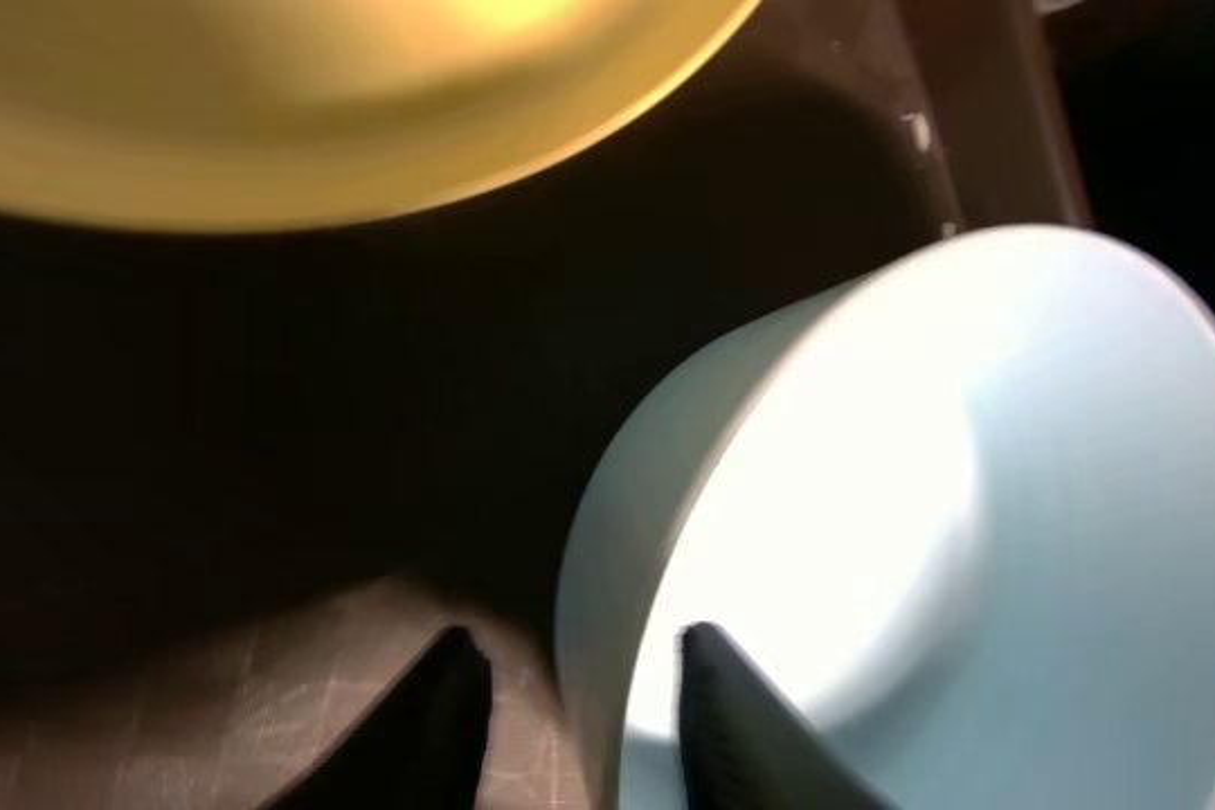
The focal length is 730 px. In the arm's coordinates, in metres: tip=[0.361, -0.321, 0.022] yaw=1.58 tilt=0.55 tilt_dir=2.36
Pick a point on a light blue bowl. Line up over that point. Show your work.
Light blue bowl: pixel (937, 482)
Where the gripper would land: (502, 601)
Gap right in the image ≈ 0.083 m
Gap up in the image ≈ 0.016 m
Image right, in the arm's axes = (cos(yaw), sin(yaw)) = (cos(1.58), sin(1.58)) = (-0.009, 1.000)
Image up, in the arm's axes = (-sin(yaw), cos(yaw)) = (-1.000, -0.009)
Move = gap right * image right + gap up * image up = 0.083 * (-0.009, 1.000) + 0.016 * (-1.000, -0.009) = (-0.017, 0.083) m
Target = tip + move = (0.361, -0.321) + (-0.017, 0.083) = (0.344, -0.238) m
Distance to move = sqrt((-0.017)^2 + 0.083^2) = 0.085 m
Lined up to begin with (within 0.02 m)? 0.085 >= 0.02, so no
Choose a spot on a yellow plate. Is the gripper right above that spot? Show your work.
Yellow plate: pixel (127, 113)
Where the gripper would land: (502, 601)
Gap right in the image ≈ -0.050 m
Gap up in the image ≈ 0.070 m
Image right, in the arm's axes = (cos(yaw), sin(yaw)) = (cos(1.58), sin(1.58)) = (-0.009, 1.000)
Image up, in the arm's axes = (-sin(yaw), cos(yaw)) = (-1.000, -0.009)
Move = gap right * image right + gap up * image up = -0.050 * (-0.009, 1.000) + 0.070 * (-1.000, -0.009) = (-0.070, -0.051) m
Target = tip + move = (0.361, -0.321) + (-0.070, -0.051) = (0.291, -0.372) m
Distance to move = sqrt((-0.070)^2 + (-0.051)^2) = 0.087 m
Lined up (within 0.02 m)? 0.087 >= 0.02, so no
